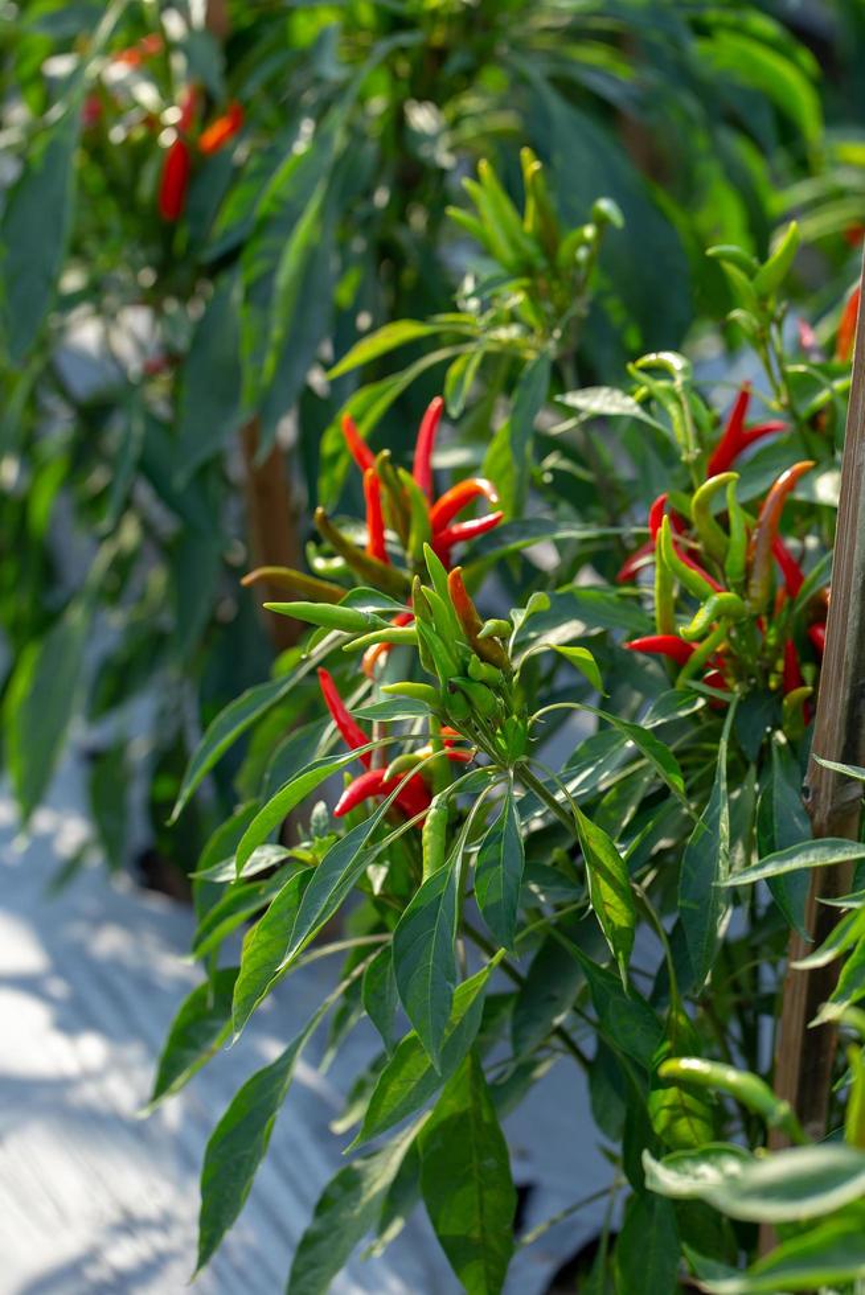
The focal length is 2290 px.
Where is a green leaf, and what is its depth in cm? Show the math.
Location: (244, 1143)
Edges: (196, 1270), (328, 1000)
Size in pixels = √((328 - 196)² + (1270 - 1000)²) = 301 px
Actual size ≈ 10.2 cm
Distance = focal length × actual size / size in pixels = 2290 × 10.2 / 301 = 77.6 cm
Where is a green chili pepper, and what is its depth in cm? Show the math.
Location: (736, 1089)
Edges: (671, 1057), (807, 1139)
Size in pixels = √((807 - 671)² + (1139 - 1057)²) = 159 px
Actual size ≈ 4.1 cm
Distance = focal length × actual size / size in pixels = 2290 × 4.1 / 159 = 59.1 cm
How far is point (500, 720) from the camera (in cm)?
70.3
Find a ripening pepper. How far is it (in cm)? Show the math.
Location: (770, 534)
Edges: (751, 609), (794, 464)
Size in pixels = √((794 - 751)² + (609 - 464)²) = 151 px
Actual size ≈ 5.0 cm
Distance = focal length × actual size / size in pixels = 2290 × 5.0 / 151 = 75.8 cm
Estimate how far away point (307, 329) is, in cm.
104.1
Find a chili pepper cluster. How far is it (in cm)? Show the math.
Location: (732, 582)
Edges: (740, 391), (787, 722)
Size in pixels = √((787 - 740)² + (722 - 391)²) = 334 px
Actual size ≈ 11.3 cm
Distance = focal length × actual size / size in pixels = 2290 × 11.3 / 334 = 77.5 cm
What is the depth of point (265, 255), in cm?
104.5
